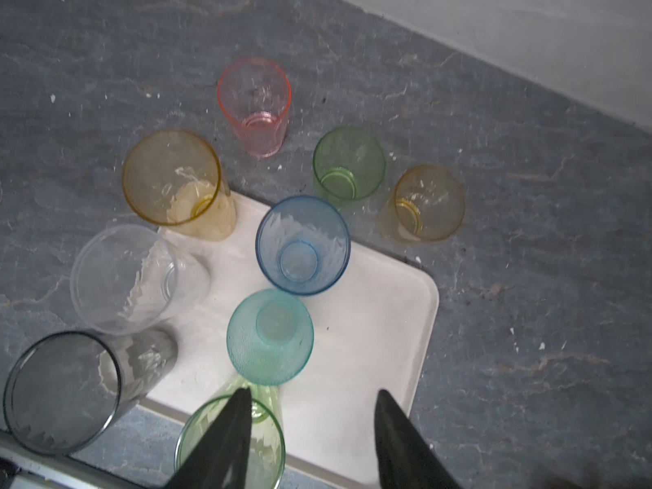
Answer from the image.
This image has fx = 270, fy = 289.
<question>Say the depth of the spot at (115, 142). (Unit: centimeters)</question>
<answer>~37 centimeters.</answer>
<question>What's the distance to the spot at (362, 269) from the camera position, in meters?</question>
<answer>~0.38 meters.</answer>
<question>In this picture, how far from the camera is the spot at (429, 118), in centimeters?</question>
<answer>~44 centimeters.</answer>
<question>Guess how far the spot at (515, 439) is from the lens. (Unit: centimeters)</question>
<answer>~38 centimeters.</answer>
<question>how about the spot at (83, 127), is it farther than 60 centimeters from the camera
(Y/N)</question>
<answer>N.</answer>
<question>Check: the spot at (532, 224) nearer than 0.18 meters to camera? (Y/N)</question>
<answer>N.</answer>
